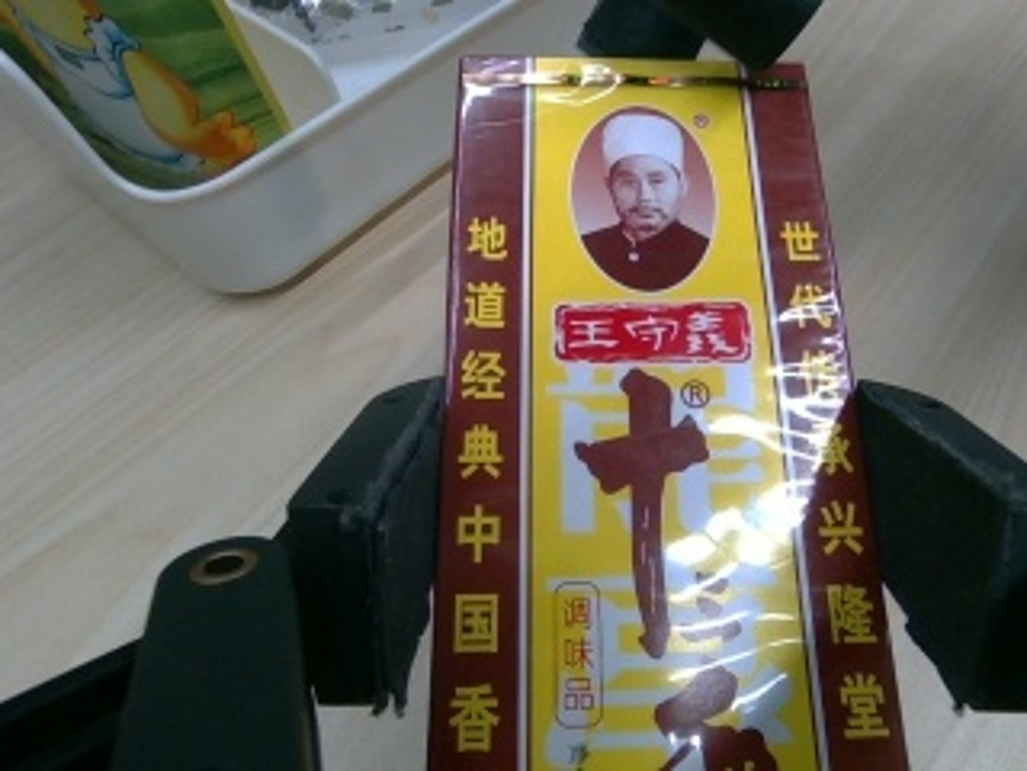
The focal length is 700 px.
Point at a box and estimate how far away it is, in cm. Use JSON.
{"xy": [662, 631], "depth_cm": 7.6}
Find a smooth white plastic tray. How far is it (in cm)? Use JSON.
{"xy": [242, 229], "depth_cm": 19.4}
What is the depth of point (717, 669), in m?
0.074
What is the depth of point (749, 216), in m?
0.095
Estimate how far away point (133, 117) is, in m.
0.183
